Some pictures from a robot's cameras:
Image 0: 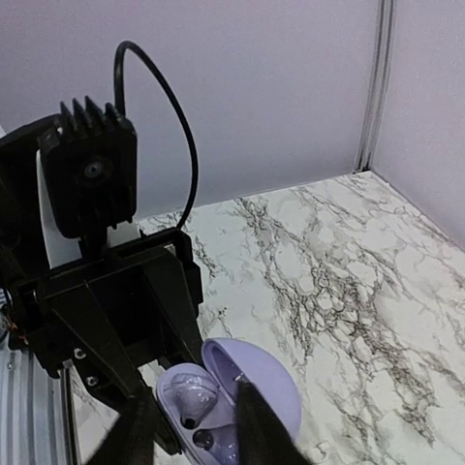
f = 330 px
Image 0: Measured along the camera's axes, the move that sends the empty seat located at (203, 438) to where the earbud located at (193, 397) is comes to 0.3 cm to the left, 1.4 cm up and 0.5 cm forward.
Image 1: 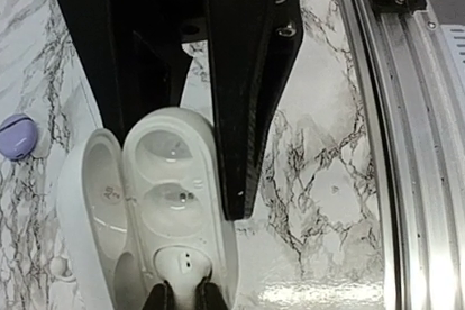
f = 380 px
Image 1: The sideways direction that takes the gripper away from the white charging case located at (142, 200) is right.
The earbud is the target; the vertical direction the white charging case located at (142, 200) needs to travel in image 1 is down.
